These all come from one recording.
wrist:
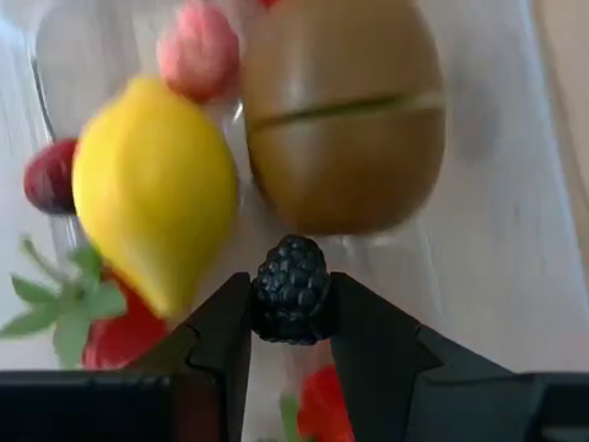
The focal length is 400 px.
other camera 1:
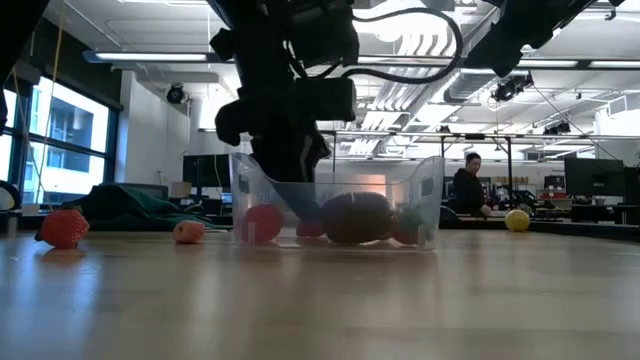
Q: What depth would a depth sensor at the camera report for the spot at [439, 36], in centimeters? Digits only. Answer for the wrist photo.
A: 13.7
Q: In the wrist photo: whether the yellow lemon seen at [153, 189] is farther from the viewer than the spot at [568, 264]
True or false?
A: False
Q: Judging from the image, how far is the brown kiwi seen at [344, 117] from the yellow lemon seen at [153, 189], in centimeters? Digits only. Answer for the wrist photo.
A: 4.7
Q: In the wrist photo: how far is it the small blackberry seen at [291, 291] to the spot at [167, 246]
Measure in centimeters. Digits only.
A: 3.3
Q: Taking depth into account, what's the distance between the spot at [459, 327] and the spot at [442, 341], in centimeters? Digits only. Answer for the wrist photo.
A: 7.7
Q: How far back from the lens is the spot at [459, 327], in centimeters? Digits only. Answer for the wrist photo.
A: 13.9
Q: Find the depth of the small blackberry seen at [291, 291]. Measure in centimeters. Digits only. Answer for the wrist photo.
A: 9.3
